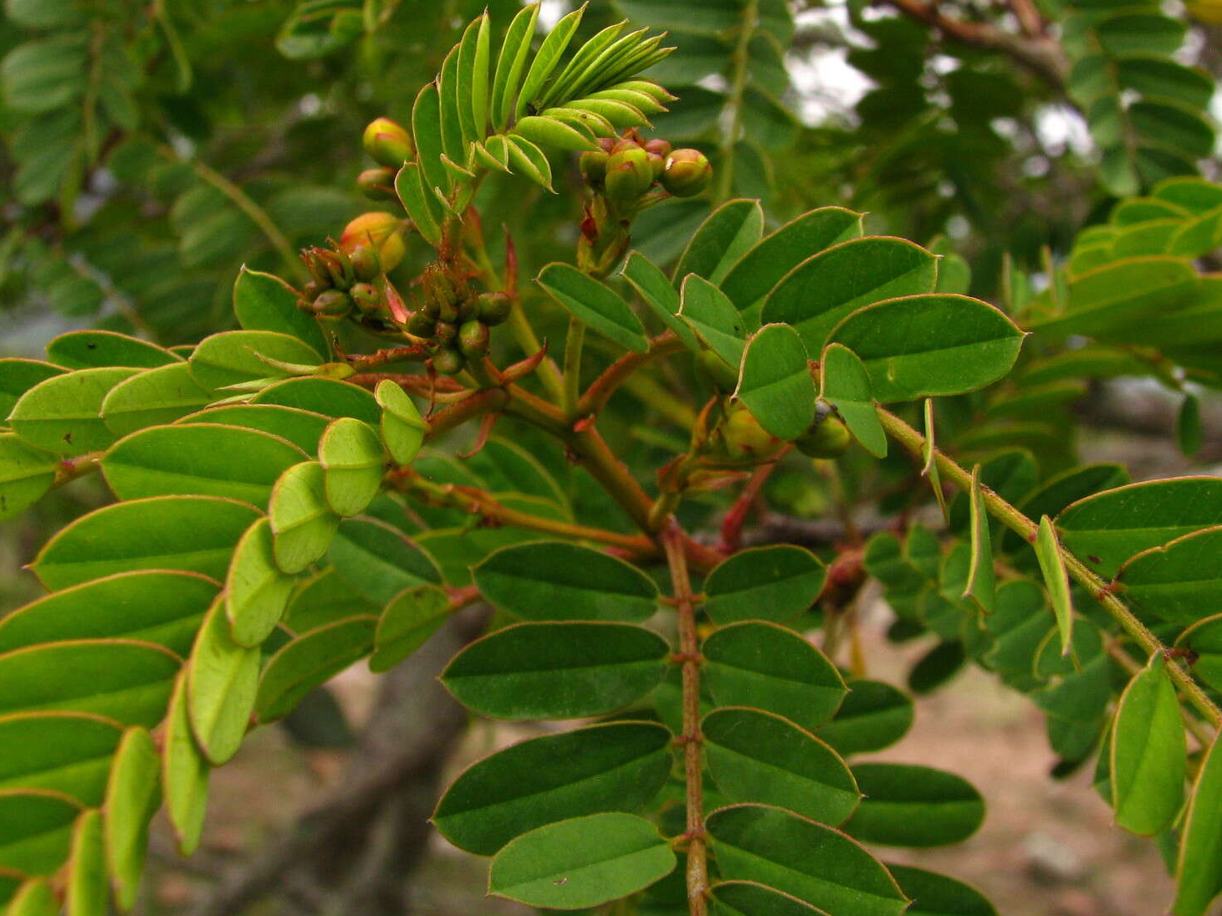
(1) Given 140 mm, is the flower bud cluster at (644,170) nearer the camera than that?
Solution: Nope.
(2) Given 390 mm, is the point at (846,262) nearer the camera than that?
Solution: Yep.
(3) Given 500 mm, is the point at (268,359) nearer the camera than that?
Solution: Yep.
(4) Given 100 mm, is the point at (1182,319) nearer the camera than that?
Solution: Nope.
